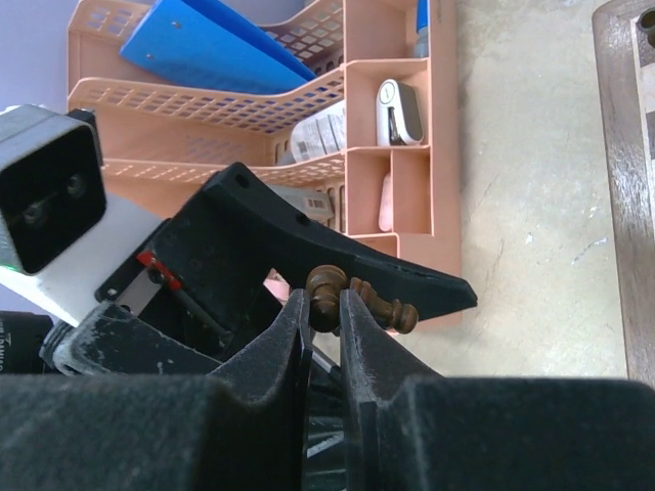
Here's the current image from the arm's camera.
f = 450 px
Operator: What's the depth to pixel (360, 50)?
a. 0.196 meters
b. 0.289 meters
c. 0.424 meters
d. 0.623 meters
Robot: c
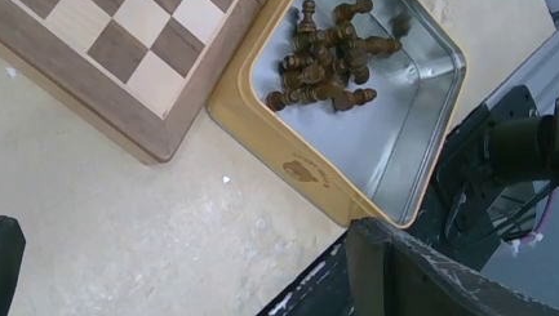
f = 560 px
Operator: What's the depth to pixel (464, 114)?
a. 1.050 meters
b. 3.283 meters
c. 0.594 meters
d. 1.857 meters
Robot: c
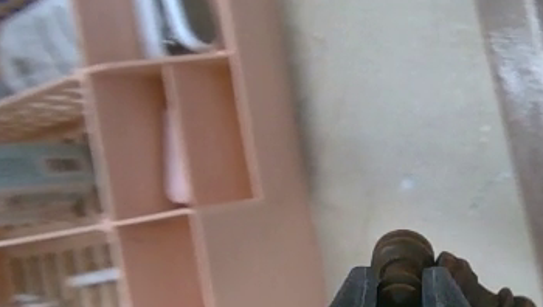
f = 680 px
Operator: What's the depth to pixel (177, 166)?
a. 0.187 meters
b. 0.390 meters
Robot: b
